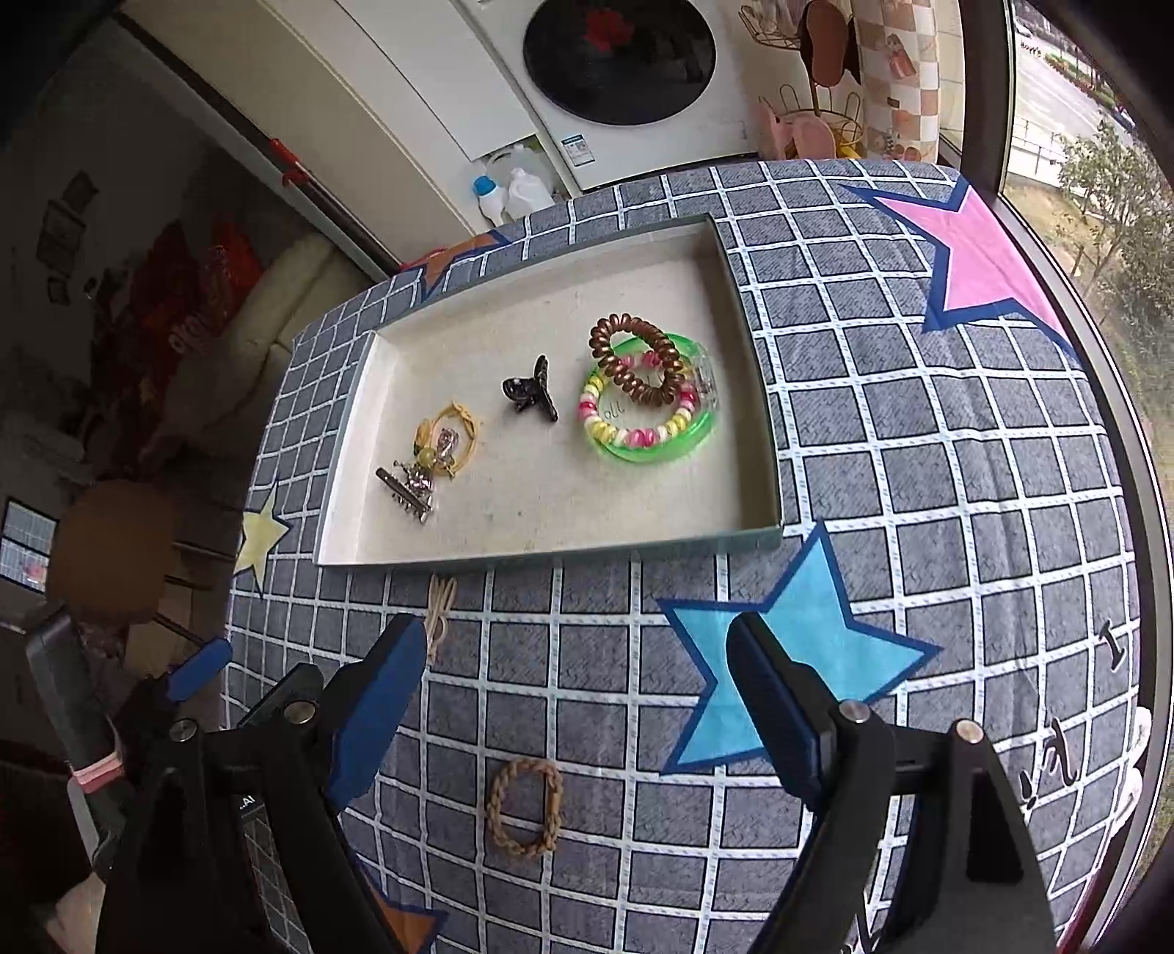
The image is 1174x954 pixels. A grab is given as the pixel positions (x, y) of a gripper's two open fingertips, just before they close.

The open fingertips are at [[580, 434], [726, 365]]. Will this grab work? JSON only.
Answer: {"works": true}

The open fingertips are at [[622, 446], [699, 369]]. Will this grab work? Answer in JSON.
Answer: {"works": false, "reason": "too_narrow"}

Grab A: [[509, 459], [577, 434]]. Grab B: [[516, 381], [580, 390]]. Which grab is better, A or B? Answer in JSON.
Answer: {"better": "B", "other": "misses"}

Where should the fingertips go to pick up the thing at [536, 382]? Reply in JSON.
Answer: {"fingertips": [[506, 409], [569, 385]]}

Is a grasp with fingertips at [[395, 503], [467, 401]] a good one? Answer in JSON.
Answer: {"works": true}

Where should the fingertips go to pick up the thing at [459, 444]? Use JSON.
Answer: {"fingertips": [[394, 501], [470, 402]]}

